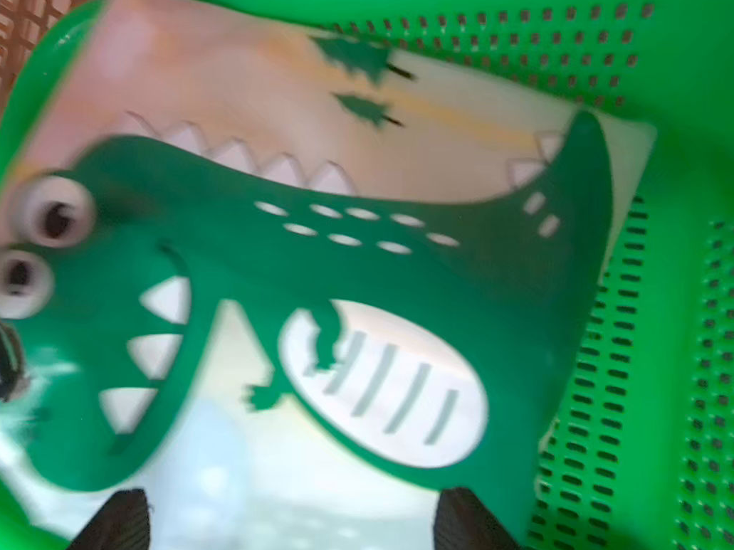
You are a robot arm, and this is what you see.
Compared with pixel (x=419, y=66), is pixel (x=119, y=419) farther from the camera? No
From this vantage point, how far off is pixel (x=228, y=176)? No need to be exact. 7 in
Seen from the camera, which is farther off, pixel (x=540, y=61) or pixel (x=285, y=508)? Pixel (x=540, y=61)
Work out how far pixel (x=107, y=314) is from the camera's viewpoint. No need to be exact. 6 in
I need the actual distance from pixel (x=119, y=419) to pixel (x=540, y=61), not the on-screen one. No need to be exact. 8 in
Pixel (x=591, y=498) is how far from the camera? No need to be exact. 9 in
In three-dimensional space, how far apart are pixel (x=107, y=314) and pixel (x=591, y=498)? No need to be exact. 8 in
